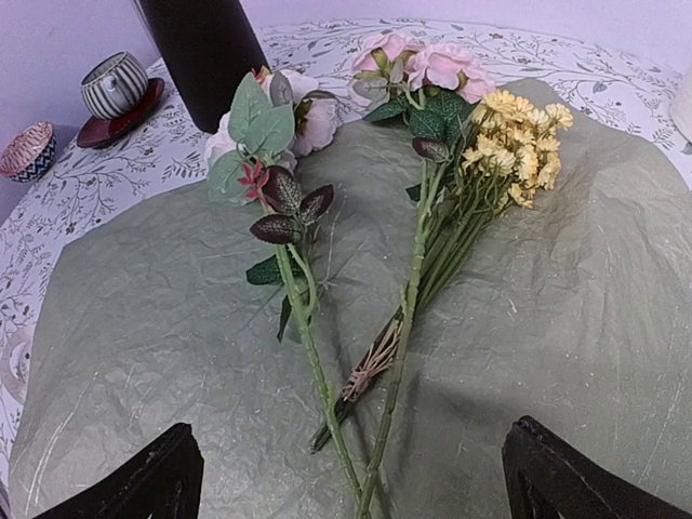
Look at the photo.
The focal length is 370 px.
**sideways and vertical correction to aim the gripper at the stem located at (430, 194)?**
Right: 0.047 m, up: 0.032 m.

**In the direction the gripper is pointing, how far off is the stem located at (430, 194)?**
Approximately 0.140 m.

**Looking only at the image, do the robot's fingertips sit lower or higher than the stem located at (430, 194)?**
Lower.

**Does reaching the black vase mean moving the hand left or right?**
Left.

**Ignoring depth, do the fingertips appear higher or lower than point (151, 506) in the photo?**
Higher.

